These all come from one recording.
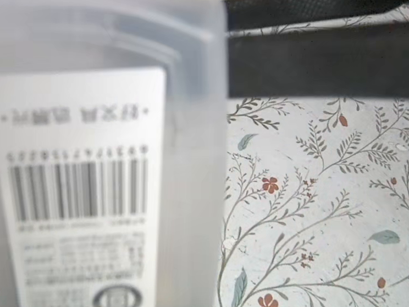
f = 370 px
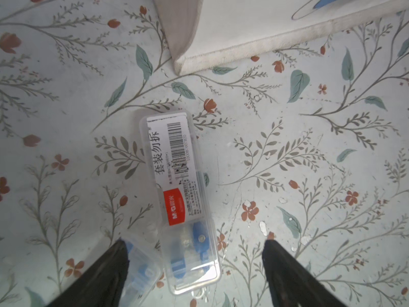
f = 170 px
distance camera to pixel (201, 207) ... 14 cm
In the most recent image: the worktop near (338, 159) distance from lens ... 17 cm
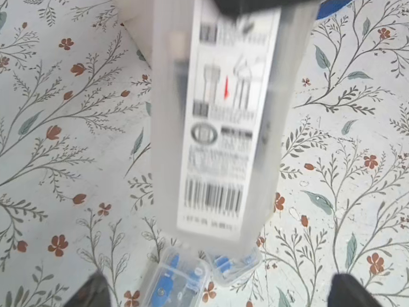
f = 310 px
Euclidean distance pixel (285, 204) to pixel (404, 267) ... 11 cm
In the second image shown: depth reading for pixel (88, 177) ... 13 cm
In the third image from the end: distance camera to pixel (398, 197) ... 35 cm
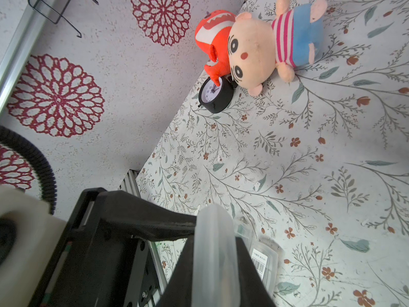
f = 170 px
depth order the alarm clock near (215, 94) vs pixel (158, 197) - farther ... pixel (158, 197)
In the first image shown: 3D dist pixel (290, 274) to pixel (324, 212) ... 6 cm
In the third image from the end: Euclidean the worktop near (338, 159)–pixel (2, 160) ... 28 cm
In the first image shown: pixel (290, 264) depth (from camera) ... 29 cm
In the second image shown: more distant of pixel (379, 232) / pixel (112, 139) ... pixel (379, 232)
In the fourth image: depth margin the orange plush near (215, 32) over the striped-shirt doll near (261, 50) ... 12 cm
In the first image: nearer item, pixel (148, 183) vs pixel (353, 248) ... pixel (148, 183)
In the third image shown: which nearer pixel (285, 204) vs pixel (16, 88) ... pixel (285, 204)
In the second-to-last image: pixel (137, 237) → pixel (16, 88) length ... 21 cm
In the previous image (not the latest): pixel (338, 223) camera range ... 28 cm
